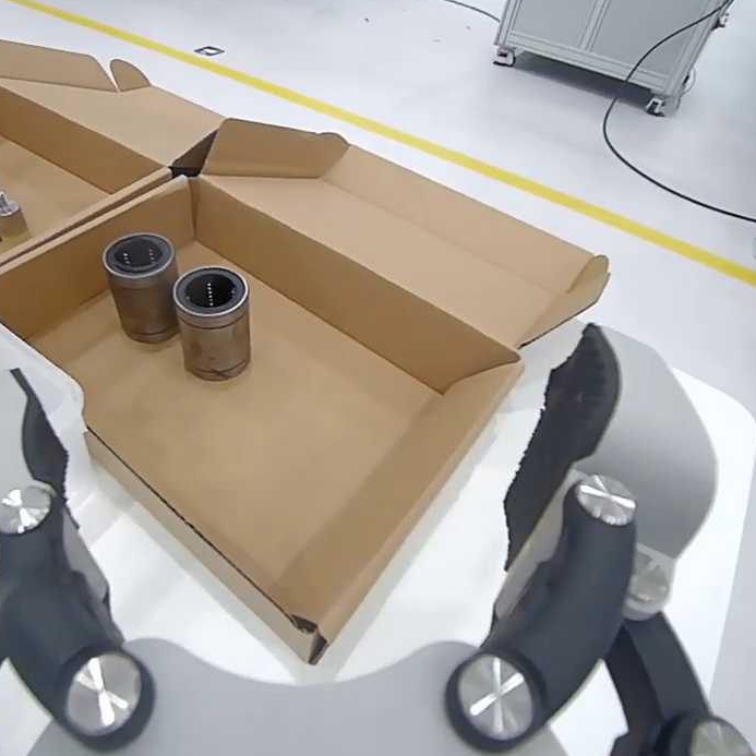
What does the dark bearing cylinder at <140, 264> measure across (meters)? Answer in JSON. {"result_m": 0.047}
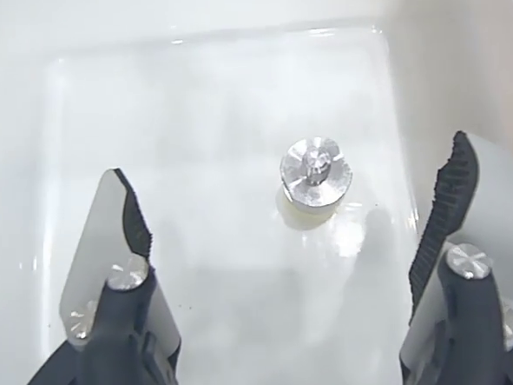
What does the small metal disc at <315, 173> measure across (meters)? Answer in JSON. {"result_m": 0.022}
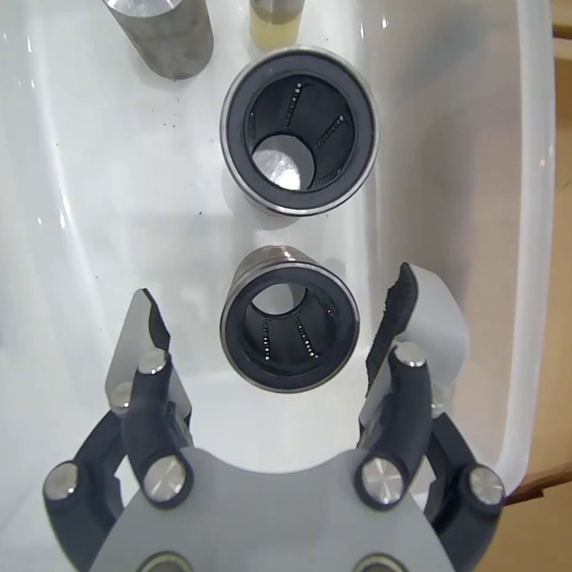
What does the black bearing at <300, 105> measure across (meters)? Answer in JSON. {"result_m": 0.049}
